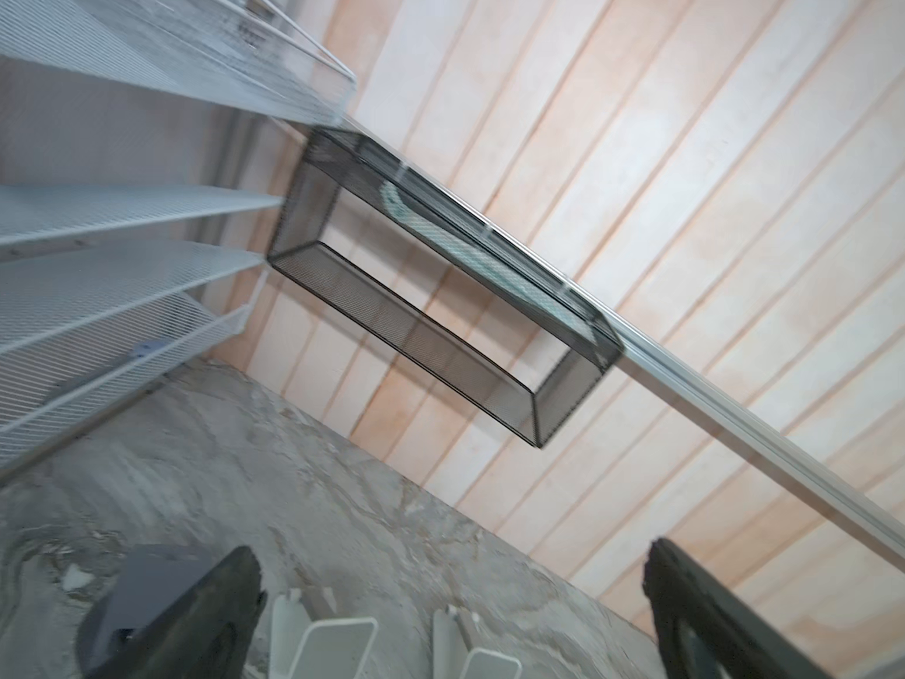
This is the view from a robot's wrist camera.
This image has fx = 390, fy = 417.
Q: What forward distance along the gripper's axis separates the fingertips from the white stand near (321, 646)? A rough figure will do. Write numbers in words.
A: One hundred twenty-five millimetres.
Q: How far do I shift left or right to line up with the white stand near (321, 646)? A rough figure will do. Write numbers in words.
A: Left by one hundred five millimetres.
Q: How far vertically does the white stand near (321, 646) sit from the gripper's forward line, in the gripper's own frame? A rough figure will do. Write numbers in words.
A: Down by two hundred sixty-eight millimetres.
